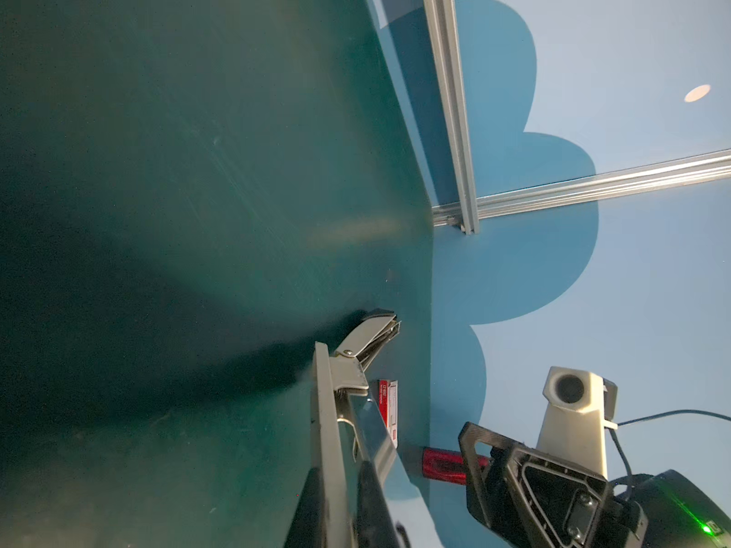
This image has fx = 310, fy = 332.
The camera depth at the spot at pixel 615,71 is 484 mm.
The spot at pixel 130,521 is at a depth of 96 mm.
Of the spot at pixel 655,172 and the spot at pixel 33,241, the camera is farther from the spot at pixel 655,172.
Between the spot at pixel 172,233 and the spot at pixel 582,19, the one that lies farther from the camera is the spot at pixel 582,19.
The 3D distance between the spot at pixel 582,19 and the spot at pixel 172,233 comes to 530 mm.
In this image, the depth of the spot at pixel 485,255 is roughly 706 mm.
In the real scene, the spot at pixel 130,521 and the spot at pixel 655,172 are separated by 836 mm, point to point.
